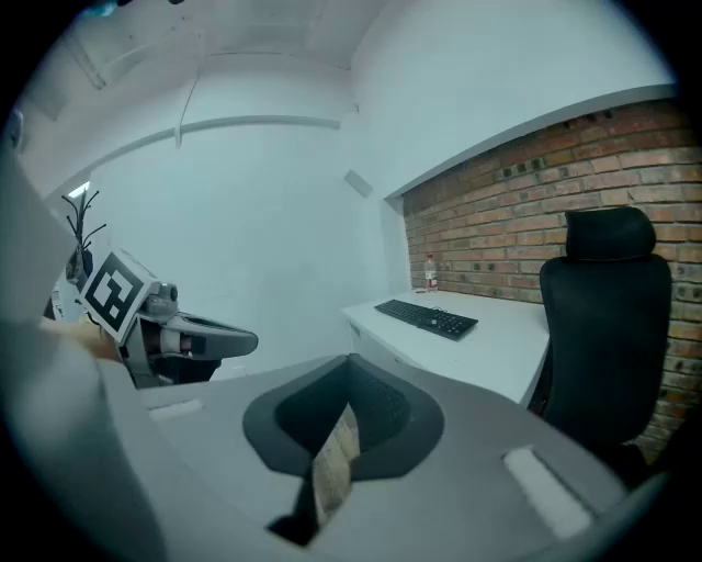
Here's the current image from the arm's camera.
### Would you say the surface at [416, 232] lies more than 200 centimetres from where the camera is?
No

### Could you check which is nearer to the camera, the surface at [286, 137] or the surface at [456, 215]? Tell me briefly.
Pretty sure it's the surface at [456, 215].

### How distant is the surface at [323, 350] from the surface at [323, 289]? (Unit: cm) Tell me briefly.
They're about 45.6 centimetres apart.

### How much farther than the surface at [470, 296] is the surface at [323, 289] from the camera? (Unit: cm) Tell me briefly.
38.7 centimetres behind.

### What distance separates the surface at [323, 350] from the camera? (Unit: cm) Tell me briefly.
Roughly 114.3 centimetres.

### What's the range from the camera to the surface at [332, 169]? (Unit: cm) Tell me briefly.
Looks like 111.2 centimetres.

